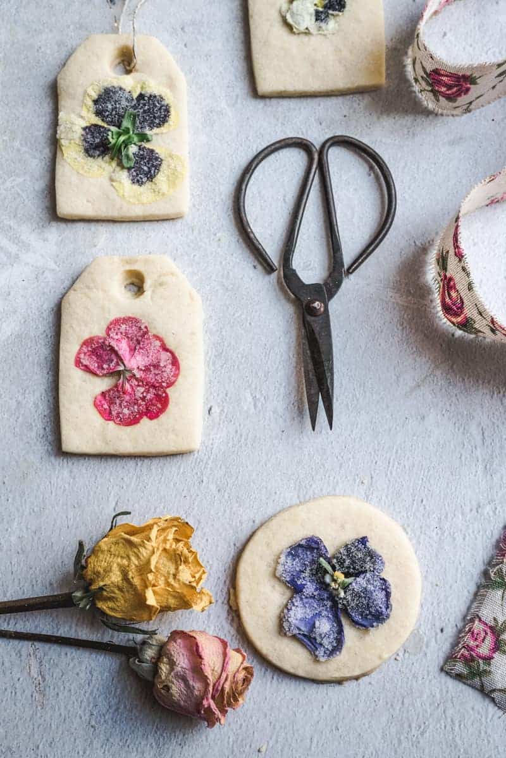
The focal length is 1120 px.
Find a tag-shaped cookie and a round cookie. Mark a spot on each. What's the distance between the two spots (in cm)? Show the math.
Tag-shaped cookie: pixel (131, 360), depth ~ 39.9 cm
Round cookie: pixel (276, 594), depth ~ 39.5 cm
Gap in the image plane ~ 9.7 cm
Depth gap = 39.9 - 39.5 = 0.4 cm
Straight-line distance = sqrt(gap in the image plane**2 + depth gap**2) = sqrt(9.7**2 + 0.4**2) = 9.7 cm
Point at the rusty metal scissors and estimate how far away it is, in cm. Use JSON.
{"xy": [338, 272], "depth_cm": 40.7}
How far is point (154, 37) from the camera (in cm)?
41.9
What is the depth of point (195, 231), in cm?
41.5
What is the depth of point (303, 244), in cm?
41.3
